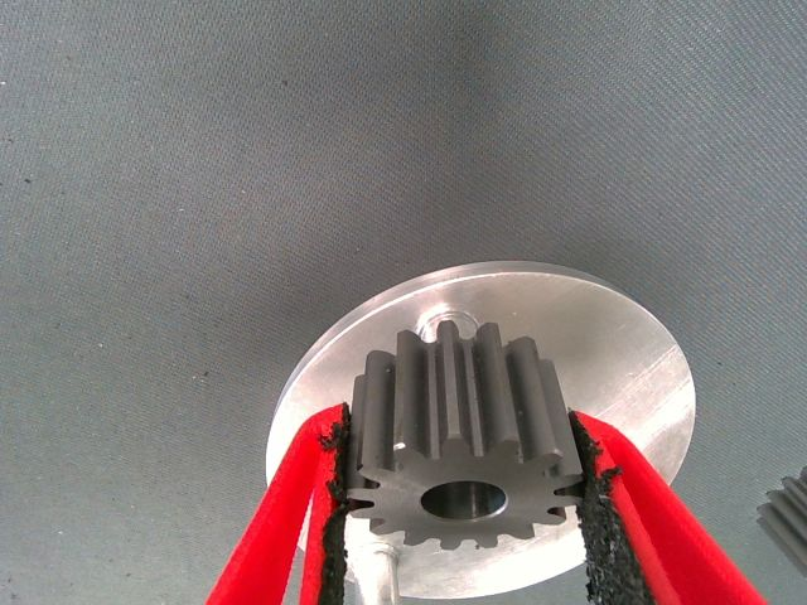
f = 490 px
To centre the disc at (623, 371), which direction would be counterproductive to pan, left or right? left
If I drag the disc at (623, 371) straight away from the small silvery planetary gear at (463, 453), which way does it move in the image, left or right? right
